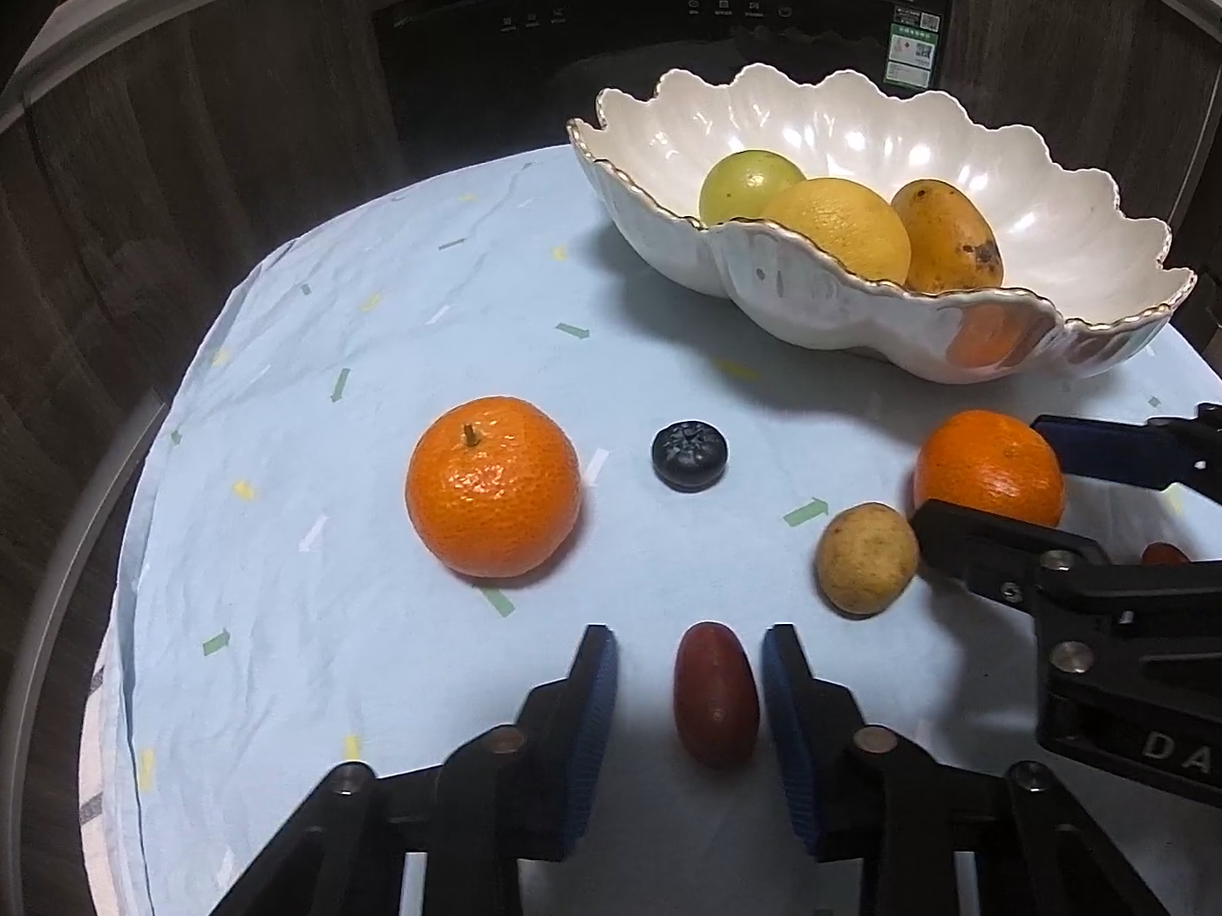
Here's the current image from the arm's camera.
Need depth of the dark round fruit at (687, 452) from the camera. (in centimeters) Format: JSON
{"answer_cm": 14.9}
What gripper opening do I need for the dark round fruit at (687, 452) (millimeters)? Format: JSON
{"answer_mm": 21}
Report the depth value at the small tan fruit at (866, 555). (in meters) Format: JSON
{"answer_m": 0.120}
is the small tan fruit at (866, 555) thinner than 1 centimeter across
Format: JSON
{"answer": false}
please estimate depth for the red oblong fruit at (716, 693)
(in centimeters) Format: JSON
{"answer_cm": 10.6}
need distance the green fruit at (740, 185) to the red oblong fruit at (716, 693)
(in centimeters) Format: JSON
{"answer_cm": 17.8}
